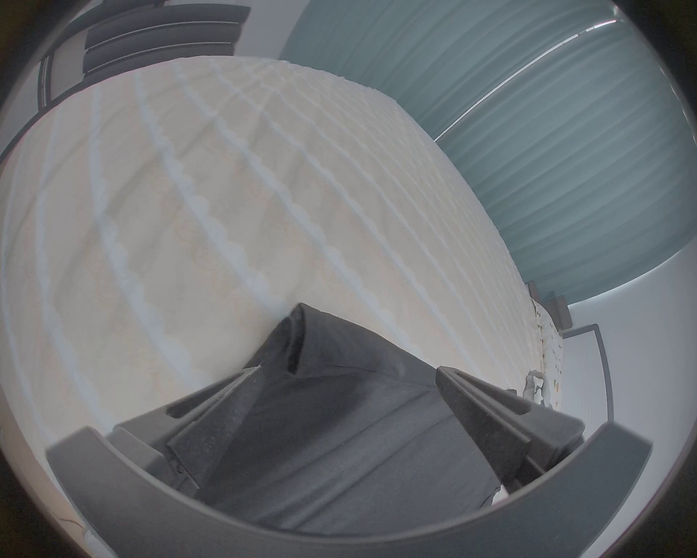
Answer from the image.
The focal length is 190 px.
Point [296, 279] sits 15.7 cm from the camera.
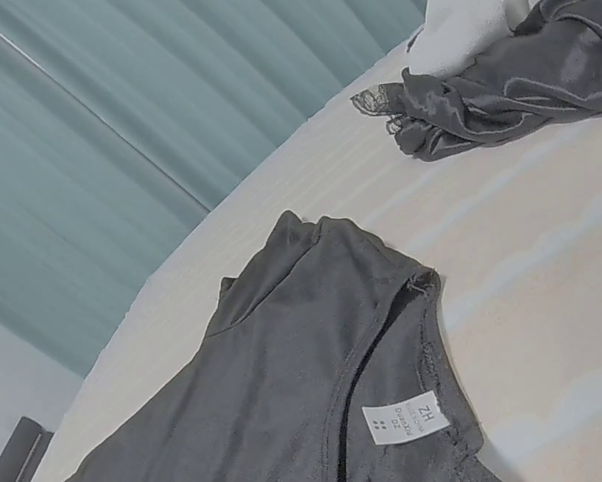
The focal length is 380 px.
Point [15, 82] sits 149.6 cm from the camera.
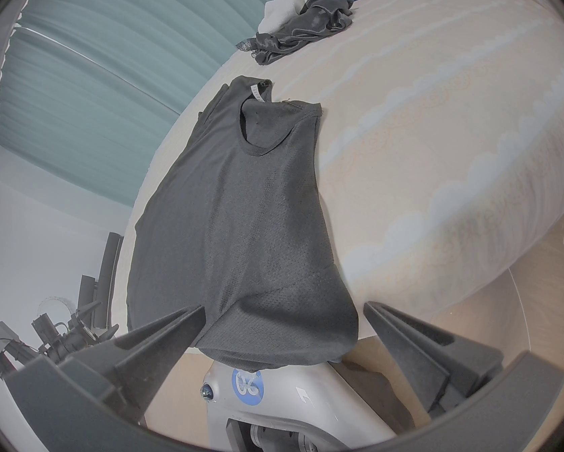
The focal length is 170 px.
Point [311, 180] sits 12.1 cm from the camera.
